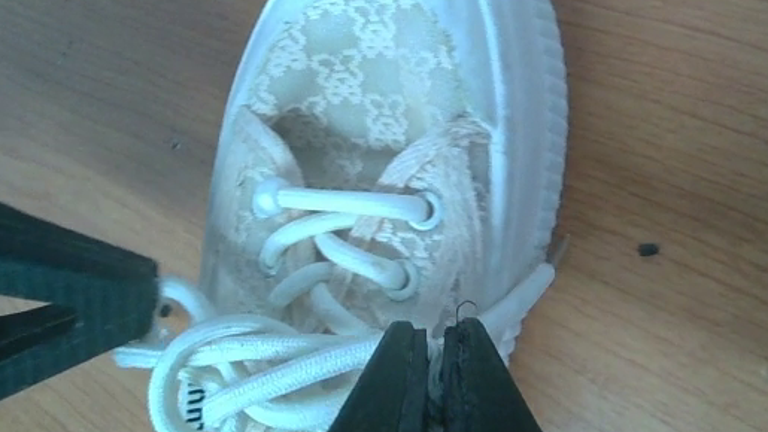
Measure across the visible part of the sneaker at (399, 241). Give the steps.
True span ≈ 9.5 cm
Edge pixels: (215, 163), (536, 299)
Span in the image = √((536 - 215)² + (299 - 163)²) = 349 px
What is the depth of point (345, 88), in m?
0.161
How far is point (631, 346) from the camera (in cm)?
15.5
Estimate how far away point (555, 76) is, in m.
0.157
